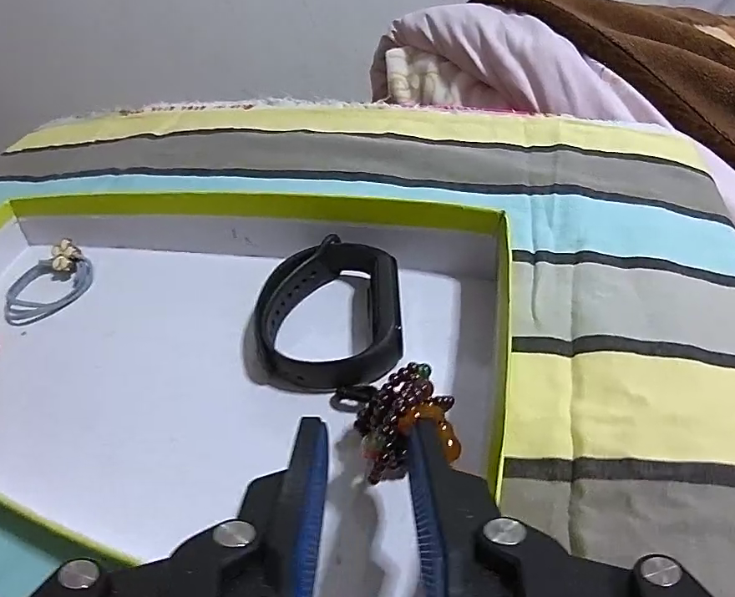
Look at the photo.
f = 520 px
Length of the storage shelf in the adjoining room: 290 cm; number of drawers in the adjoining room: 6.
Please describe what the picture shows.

The picture shows a two-fingered gripper positioned over a shallow box that holds a black wristband, a beaded item and a light blue band, with striped fabric and bedding around it.

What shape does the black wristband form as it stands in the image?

The black wristband forms a rounded loop.

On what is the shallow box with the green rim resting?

On a striped cloth

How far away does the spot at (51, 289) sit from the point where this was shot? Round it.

Roughly 9 inches

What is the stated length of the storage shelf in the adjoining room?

The stated length of the storage shelf is 290 cm.

